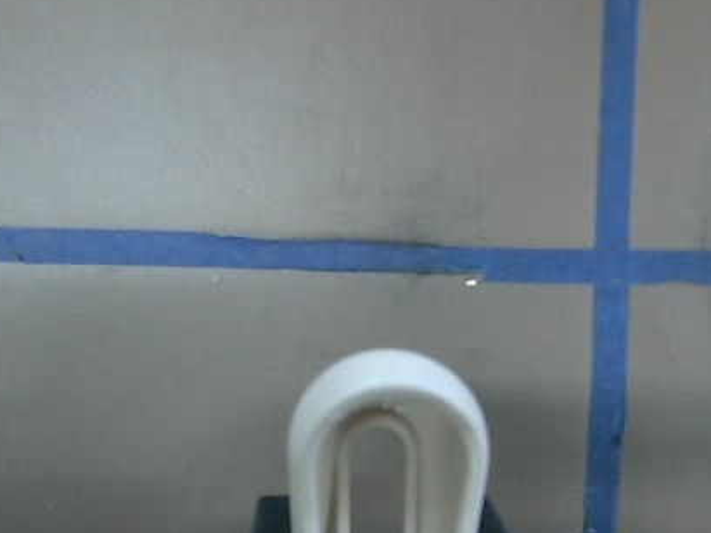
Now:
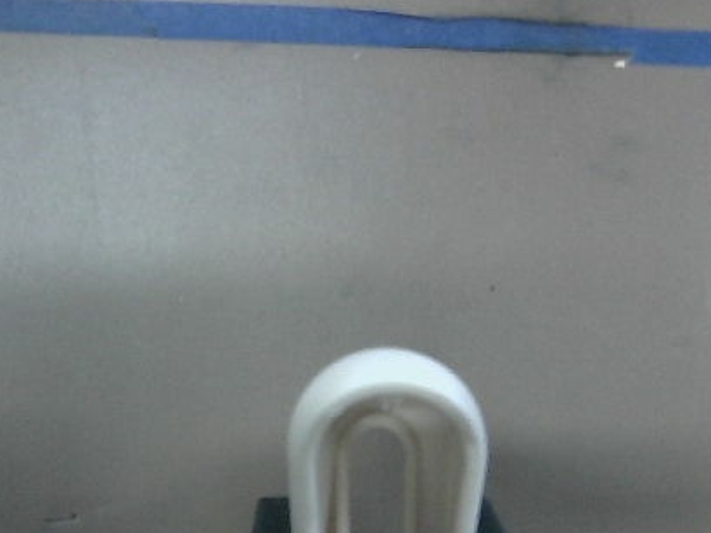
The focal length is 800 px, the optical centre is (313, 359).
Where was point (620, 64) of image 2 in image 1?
[471, 283]
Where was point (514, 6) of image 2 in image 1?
[367, 228]
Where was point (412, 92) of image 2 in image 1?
[269, 312]
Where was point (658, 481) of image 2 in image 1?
out of view
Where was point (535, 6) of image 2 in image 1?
[387, 228]
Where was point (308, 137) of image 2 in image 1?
[170, 356]
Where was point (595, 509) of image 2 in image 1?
out of view
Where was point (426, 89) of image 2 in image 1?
[282, 309]
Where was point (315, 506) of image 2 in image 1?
moved
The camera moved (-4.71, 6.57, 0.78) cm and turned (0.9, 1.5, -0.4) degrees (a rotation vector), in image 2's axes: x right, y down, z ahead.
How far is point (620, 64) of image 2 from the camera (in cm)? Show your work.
Match in image 1: (471, 283)
Lens distortion: small
Without the rotation = (471, 283) rotated by (-0.9, -1.5, 0.4) degrees = (450, 297)
Disparity in y = 297 - 64 = 233 px
Pixels from centre = 297 - 359 = -62 px
Depth = (focal length * move down - pixels from centre * move ahead) / disparity = (800 * 6.57 - (-62) * 0.78) / 233 = (5256 - (-48.36)) / 233 = 5304.36 / 233 = 22.8 cm
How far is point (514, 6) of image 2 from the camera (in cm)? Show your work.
Match in image 1: (367, 228)
Lens distortion: small
Without the rotation = (367, 228) rotated by (-0.9, -1.5, 0.4) degrees = (347, 241)
Disparity in y = 241 - 6 = 235 px
Pixels from centre = 241 - 359 = -118 px
Depth = (focal length * move down - pixels from centre * move ahead) / disparity = (800 * 6.57 - (-118) * 0.78) / 235 = (5256 - (-92.04)) / 235 = 5348.04 / 235 = 22.8 cm
